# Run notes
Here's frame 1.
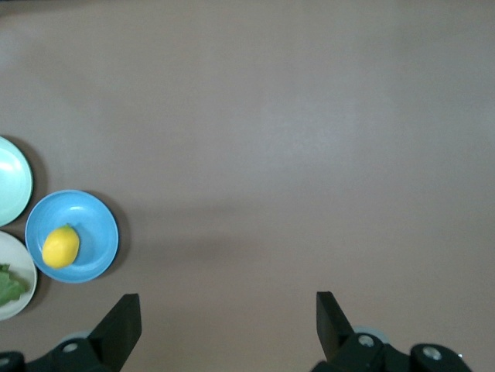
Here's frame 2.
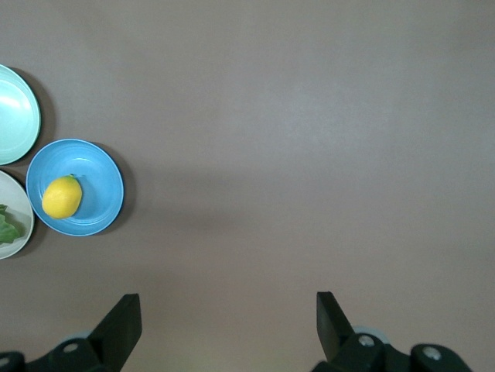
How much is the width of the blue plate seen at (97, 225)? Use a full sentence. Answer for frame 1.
The blue plate seen at (97, 225) is approximately 194 mm in width.
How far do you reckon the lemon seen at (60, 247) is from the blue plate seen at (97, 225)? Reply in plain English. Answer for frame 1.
Straight-line distance, the lemon seen at (60, 247) to the blue plate seen at (97, 225): 79 mm.
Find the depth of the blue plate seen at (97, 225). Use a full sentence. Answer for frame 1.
The blue plate seen at (97, 225) has a depth from the camera of 637 mm.
